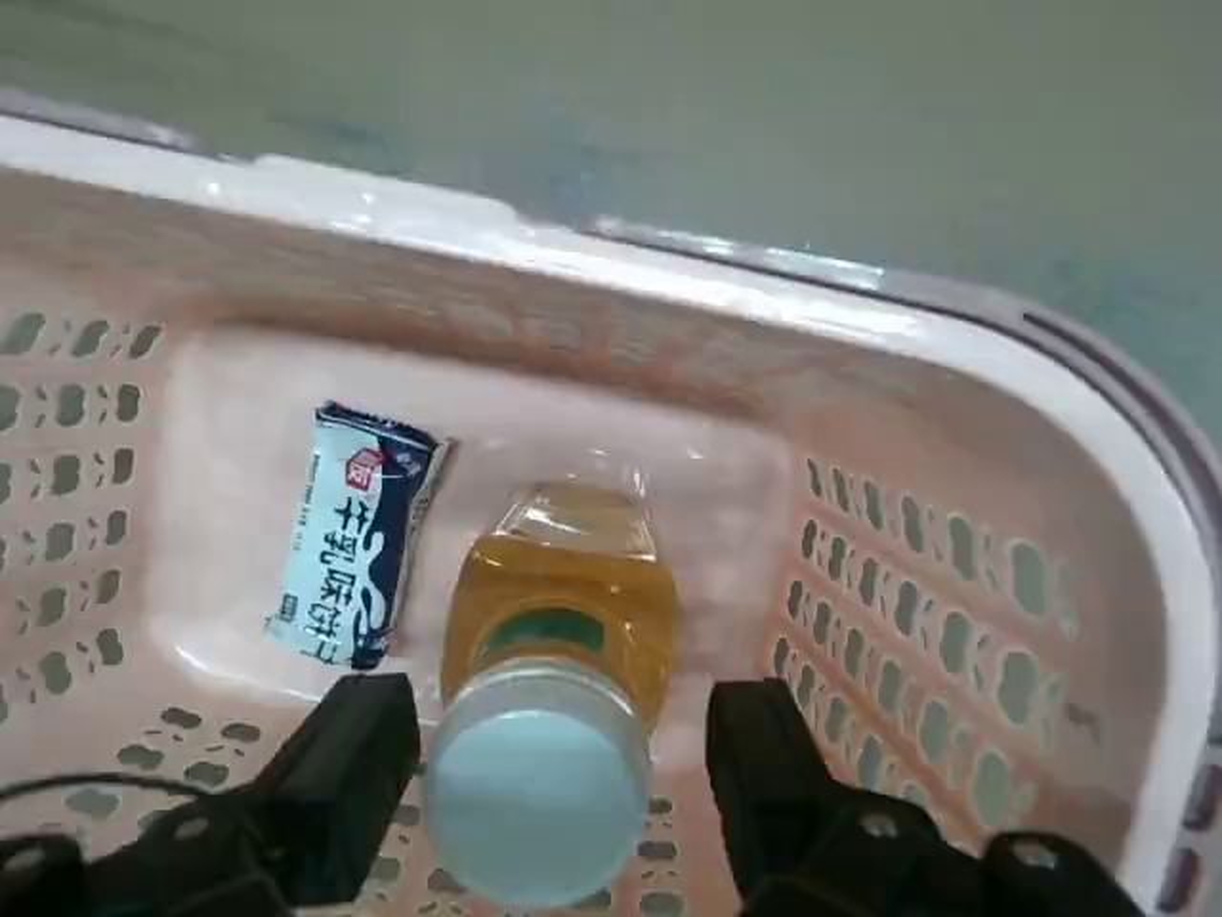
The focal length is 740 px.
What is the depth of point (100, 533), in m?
0.25
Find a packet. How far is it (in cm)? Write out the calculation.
Location: (358, 535)
Edges: (314, 658), (384, 418)
Span in pixels = √((384 − 314)² + (658 − 418)²) = 250 px
Actual span ≈ 8.9 cm
Distance = focal length × actual span ÷ span in pixels = 740 × 8.9 ÷ 250 = 26.3 cm
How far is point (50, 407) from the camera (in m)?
0.22
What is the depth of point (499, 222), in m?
0.11
